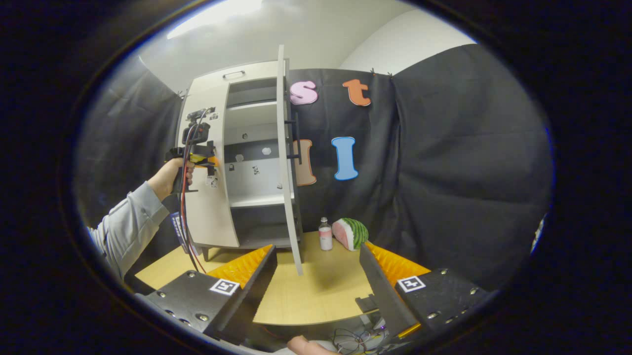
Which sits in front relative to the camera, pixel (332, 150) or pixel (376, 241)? pixel (332, 150)
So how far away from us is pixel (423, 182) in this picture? approx. 856 mm
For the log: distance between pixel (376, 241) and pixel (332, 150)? approx. 921 mm
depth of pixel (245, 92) approx. 654 mm
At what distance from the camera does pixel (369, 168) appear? approx. 1029 mm
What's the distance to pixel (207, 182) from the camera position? approx. 537 mm
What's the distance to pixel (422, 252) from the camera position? approx. 846 mm
